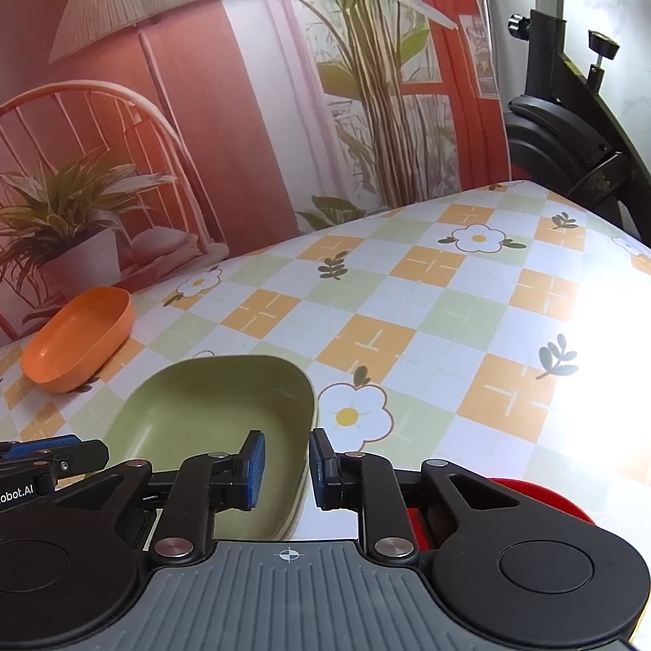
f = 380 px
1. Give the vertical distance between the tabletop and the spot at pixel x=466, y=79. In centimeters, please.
12.9 centimeters
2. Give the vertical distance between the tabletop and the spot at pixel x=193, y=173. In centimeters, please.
8.9 centimeters
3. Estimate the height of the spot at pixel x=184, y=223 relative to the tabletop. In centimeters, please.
2.1 centimeters
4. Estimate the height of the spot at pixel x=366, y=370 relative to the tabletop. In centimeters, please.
0.0 centimeters
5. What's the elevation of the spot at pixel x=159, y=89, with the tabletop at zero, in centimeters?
22.5 centimeters
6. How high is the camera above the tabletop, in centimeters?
20.1 centimeters
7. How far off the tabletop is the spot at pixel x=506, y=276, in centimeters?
0.0 centimeters
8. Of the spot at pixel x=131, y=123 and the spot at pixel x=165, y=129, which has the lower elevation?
the spot at pixel x=165, y=129
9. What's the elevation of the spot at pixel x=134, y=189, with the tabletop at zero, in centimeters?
10.6 centimeters
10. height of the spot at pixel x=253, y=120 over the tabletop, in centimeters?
13.3 centimeters
